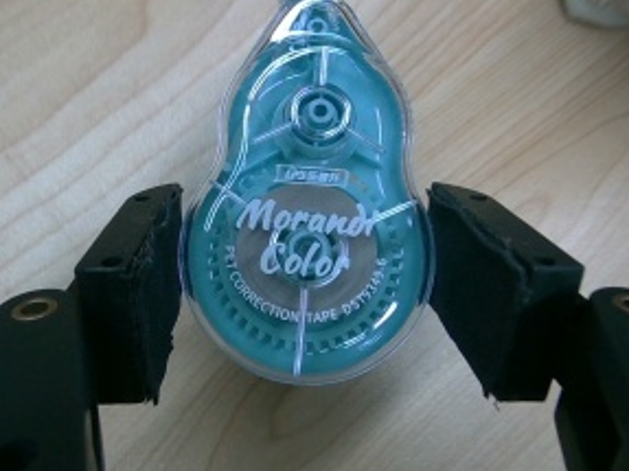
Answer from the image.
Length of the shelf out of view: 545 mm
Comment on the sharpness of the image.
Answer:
Slightly soft, but lettering is readable
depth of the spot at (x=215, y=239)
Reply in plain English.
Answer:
The depth is 4 inches.
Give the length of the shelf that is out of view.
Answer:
The shelf is 545 mm long.
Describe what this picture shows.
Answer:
A teal correction tape dispenser with a clear cover sits between two black gripper fingers above a light wood-grain surface.
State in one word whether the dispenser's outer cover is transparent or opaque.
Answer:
Transparent
